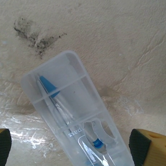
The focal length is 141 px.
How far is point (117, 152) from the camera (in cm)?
11.8
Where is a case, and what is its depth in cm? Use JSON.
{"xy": [69, 114], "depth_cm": 11.0}
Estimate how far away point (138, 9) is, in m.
0.09
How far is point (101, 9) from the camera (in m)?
0.09
